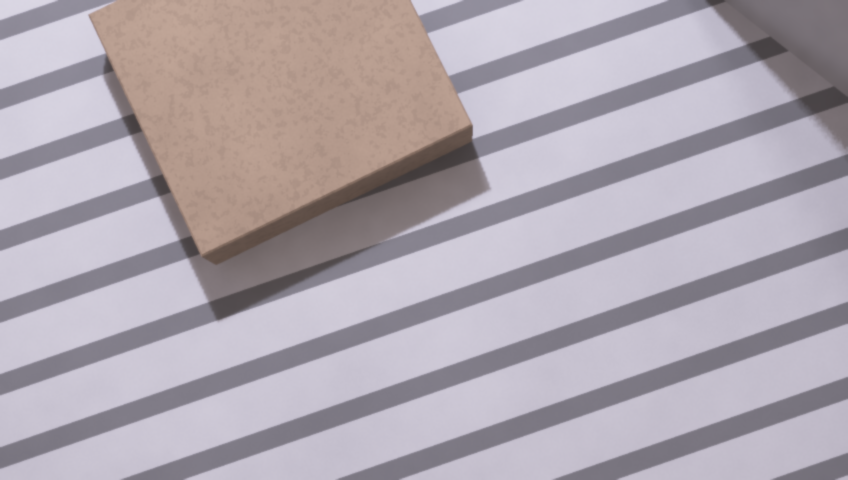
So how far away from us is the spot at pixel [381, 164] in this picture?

It's 60.0 cm away.

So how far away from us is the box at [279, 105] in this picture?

It's 60.4 cm away.

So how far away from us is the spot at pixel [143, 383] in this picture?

It's 63.0 cm away.

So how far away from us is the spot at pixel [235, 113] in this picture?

It's 60.4 cm away.

